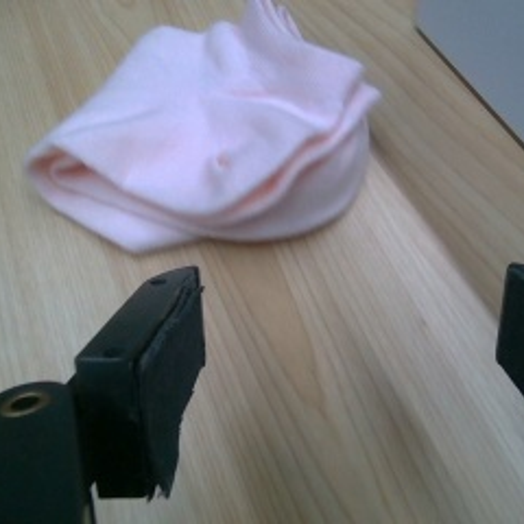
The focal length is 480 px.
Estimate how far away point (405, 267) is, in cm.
15.0
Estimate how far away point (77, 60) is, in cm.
19.3
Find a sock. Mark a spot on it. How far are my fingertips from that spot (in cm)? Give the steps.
Where the fingertips would meet: pixel (349, 289), depth ≈ 11.2 cm
Sock: pixel (210, 132), depth ≈ 14.2 cm
Forward = object depth - fingertip depth = 14.2 - 11.2 = 3.0 cm
Right of the fingertips ≈ -3.9 cm
Down from the fingertips ≈ -4.5 cm
Distance = √(forward² + right² + down²) = √(3.0² + (-3.9)² + (-4.5)²) = 6.7 cm
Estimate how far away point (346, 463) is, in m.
0.122
